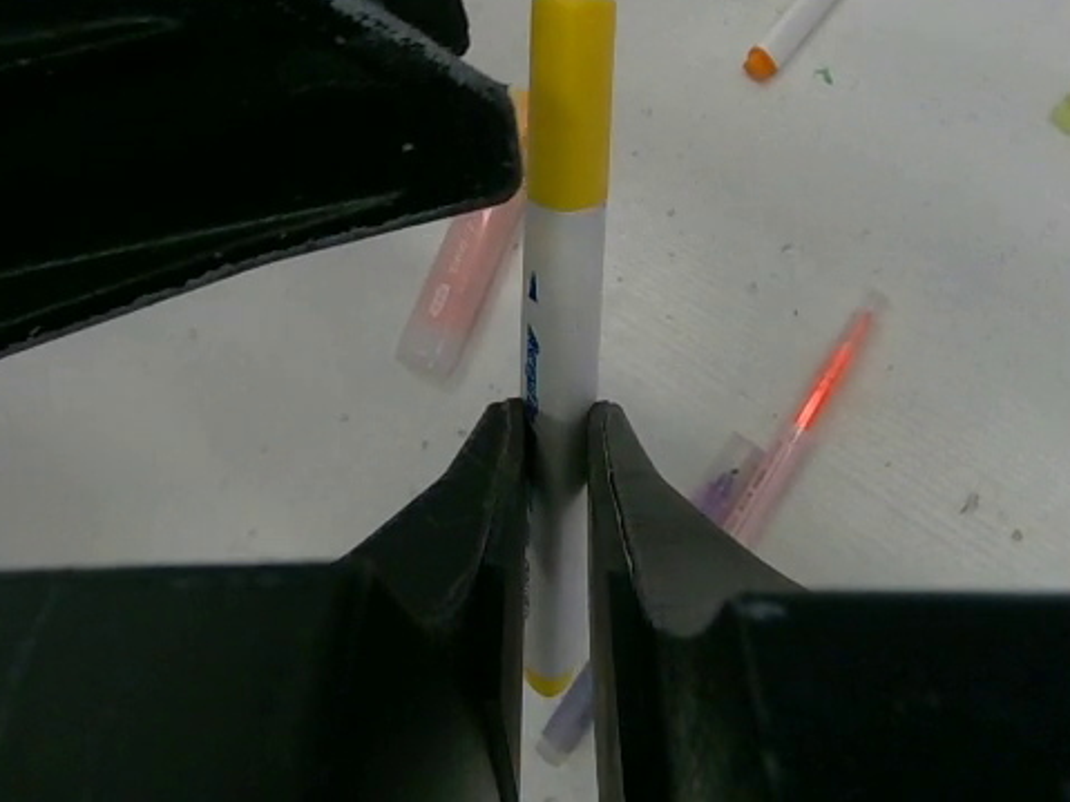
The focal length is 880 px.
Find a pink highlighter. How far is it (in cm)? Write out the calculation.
Pixel: (463, 275)
Edge pixels: (435, 266), (489, 292)
Size in the image = √((489 - 435)² + (292 - 266)²) = 60 px
Actual size ≈ 2.3 cm
Depth = focal length × actual size / size in the image = 880 × 2.3 / 60 = 33.7 cm
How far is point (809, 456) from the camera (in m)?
0.285
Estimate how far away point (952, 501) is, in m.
0.269
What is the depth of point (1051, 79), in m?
0.300
